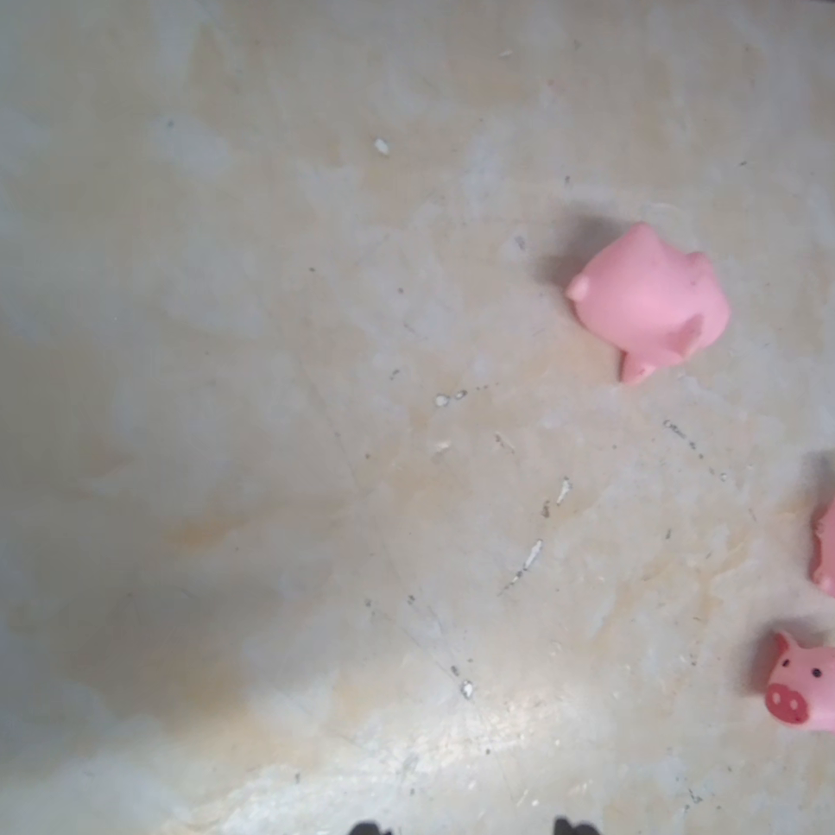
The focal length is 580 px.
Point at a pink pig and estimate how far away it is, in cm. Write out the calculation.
Position in the image: (647, 295)
Endpoints: (611, 244), (690, 355)
Span in pixels = √((690 - 611)² + (355 - 244)²) = 136 px
Physical span ≈ 3.7 cm
Distance = focal length × physical span / span in pixels = 580 × 3.7 / 136 = 15.8 cm
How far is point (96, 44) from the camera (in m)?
0.126
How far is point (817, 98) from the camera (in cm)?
22.2
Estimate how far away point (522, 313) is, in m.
0.173
